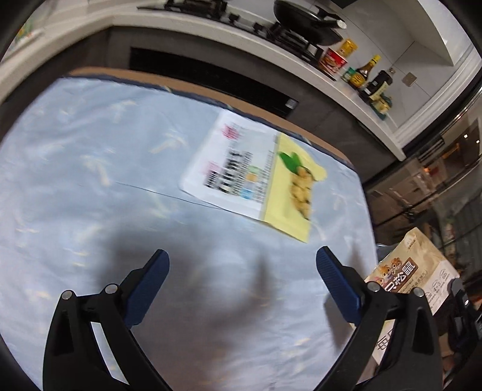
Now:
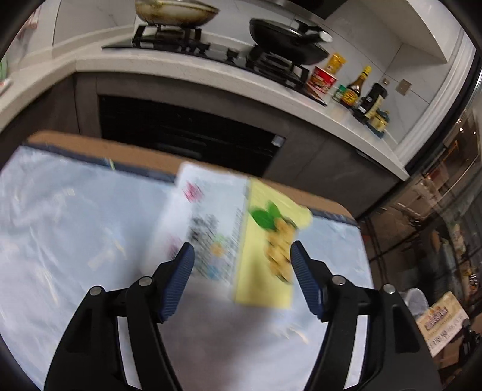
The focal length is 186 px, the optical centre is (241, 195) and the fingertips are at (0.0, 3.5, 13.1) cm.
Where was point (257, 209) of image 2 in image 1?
[284, 155]
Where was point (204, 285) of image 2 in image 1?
[237, 203]
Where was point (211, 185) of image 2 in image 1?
[246, 130]
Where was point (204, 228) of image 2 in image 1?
[240, 159]
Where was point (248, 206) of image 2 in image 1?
[277, 151]
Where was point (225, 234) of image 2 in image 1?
[258, 166]
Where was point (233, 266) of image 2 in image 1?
[264, 191]
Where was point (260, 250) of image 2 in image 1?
[285, 186]
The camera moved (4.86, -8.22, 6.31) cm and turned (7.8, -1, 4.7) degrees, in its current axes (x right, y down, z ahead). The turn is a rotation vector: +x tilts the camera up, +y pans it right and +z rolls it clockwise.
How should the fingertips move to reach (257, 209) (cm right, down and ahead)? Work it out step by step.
Same point in image 1: (284, 155)
Lens distortion: too large to triangulate
Depth by eye ≈ 21.5 cm
Right of the camera = (x − centre x) × depth / focal length = (257 − 241) × 21.5 / 186 = 1.8 cm
Down from the camera = (y − centre y) × depth / focal length = (209 − 195) × 21.5 / 186 = 1.6 cm
From the fingertips = (right, down, depth) − fingertips = (1.8, 1.6, 21.5) − (0.0, 3.5, 13.1) = (1.8, -1.9, 8.4) cm
Would closing now pinch that exact spot? no
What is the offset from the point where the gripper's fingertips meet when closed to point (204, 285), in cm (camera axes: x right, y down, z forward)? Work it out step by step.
Same point in image 1: (237, 203)
Lens distortion: too large to triangulate
Depth by eye ≈ 15.4 cm
Right of the camera ≈ -3.4 cm
Down from the camera ≈ 8.3 cm
From the fingertips = (right, down, depth) − fingertips = (-3.4, 8.3, 15.4) − (0.0, 3.5, 13.1) = (-3.4, 4.8, 2.3) cm
Would closing now pinch that exact spot? no
